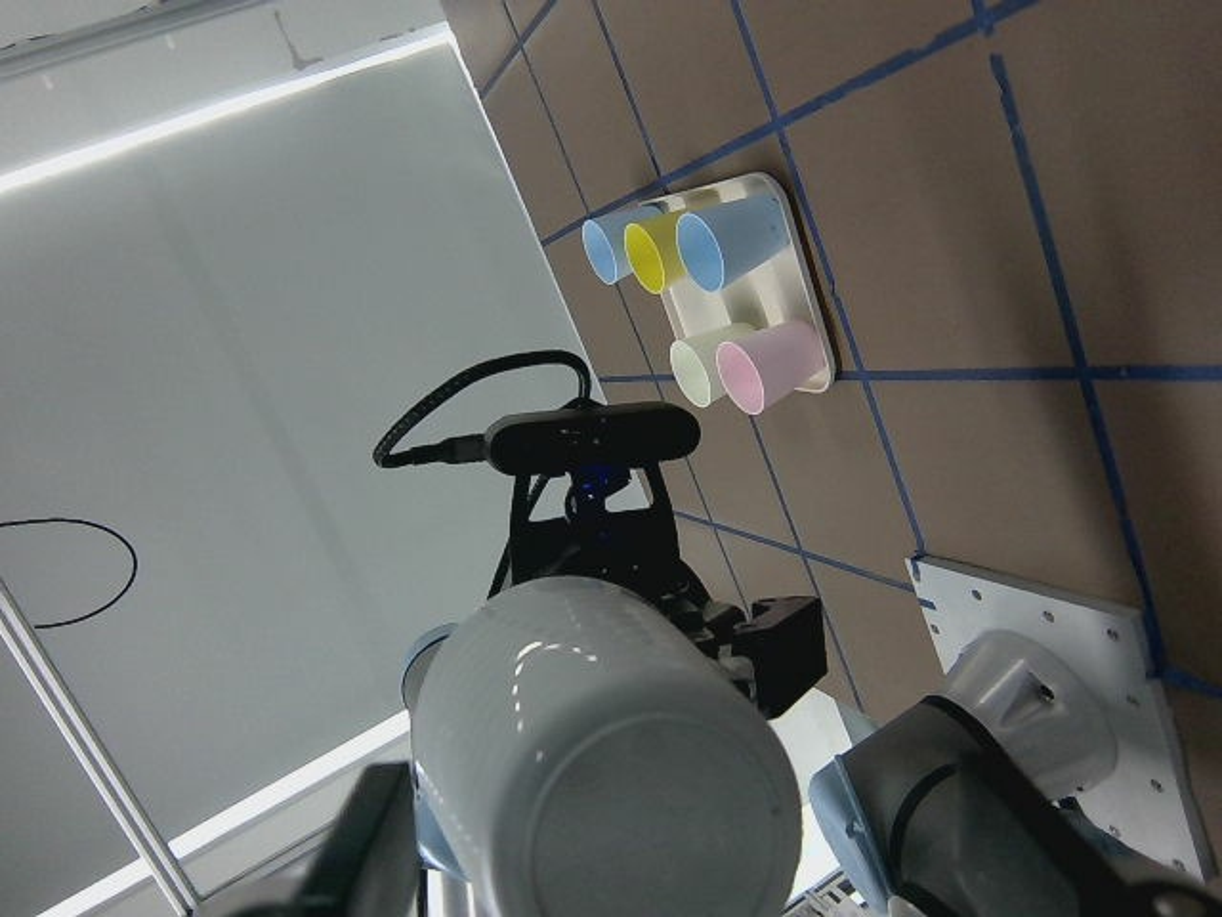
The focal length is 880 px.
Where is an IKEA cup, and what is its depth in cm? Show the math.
Position in the image: (732, 237)
Opposite edges: (683, 257), (786, 228)
Span in the image = sqrt((786 - 683)^2 + (257 - 228)^2) = 107 px
Real span: about 9.8 cm
Depth = focal length * real span / span in the image = 880 * 9.8 / 107 = 80.6 cm
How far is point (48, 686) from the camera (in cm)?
111.2
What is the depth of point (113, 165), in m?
1.462
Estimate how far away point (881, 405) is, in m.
0.813
